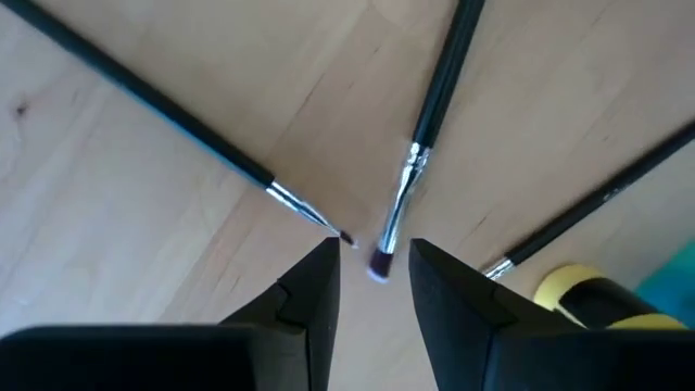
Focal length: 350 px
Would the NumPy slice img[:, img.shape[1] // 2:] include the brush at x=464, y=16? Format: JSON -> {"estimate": "yes"}
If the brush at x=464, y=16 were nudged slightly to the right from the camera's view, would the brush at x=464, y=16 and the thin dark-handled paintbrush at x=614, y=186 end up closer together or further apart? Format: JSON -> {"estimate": "closer together"}
